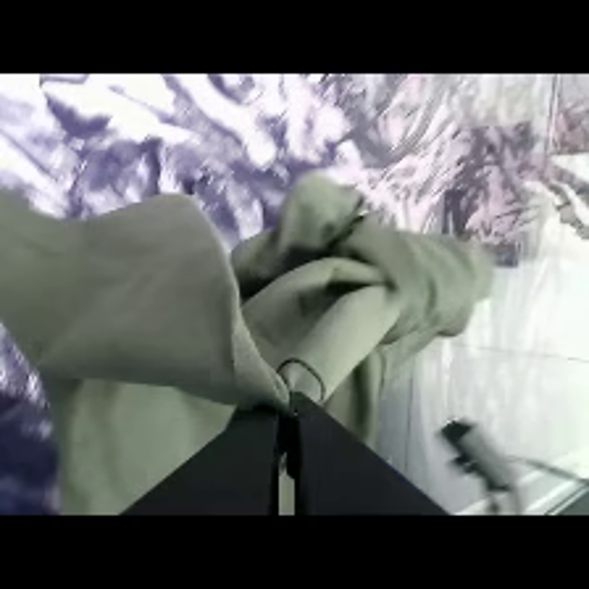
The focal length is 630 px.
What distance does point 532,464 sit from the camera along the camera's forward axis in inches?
32.49

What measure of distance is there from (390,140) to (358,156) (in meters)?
0.051

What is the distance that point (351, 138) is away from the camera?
47.5cm

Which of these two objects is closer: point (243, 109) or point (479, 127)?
point (243, 109)

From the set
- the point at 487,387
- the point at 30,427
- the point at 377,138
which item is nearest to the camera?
the point at 30,427

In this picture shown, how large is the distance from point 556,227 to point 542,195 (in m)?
0.066

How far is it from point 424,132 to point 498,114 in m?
0.165

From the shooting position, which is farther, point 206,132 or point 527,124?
point 527,124

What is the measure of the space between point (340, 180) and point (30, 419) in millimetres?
278

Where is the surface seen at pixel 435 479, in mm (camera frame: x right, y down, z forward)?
(157, 172, 621)

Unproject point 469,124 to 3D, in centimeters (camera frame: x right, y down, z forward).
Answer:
(19.2, -17.9, 62.5)

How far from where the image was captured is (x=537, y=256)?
788mm

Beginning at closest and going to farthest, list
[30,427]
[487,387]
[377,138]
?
1. [30,427]
2. [377,138]
3. [487,387]

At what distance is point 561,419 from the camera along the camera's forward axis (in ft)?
2.977

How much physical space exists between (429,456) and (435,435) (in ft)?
0.069

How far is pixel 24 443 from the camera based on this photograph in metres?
0.299

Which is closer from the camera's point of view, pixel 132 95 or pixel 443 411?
pixel 132 95

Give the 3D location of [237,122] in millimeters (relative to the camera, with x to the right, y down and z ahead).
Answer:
(-23, -111, 385)

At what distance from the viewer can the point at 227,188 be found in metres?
0.382

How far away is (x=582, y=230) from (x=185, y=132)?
0.741 m

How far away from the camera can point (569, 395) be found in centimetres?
92.7

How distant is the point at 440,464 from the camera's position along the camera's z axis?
24.69 inches

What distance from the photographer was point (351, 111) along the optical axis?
0.473 m
